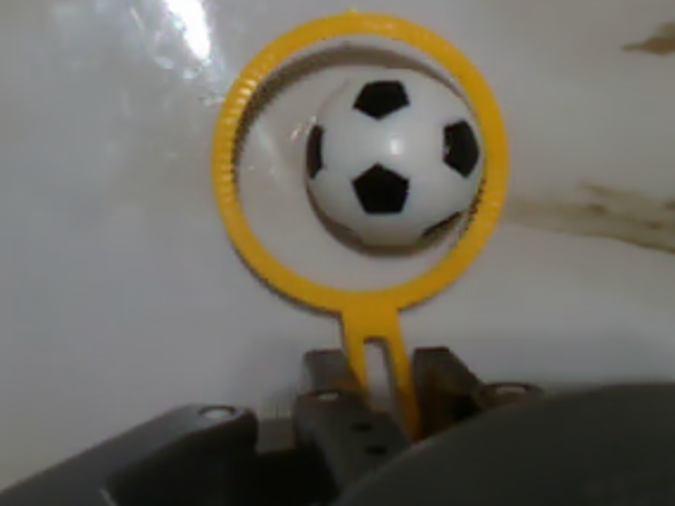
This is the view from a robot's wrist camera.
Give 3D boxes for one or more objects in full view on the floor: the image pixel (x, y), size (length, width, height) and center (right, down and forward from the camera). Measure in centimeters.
- small soccer ball: [393, 157], [3.4, 3.1, 3.2], [0.9, -1.9, 22.1] cm

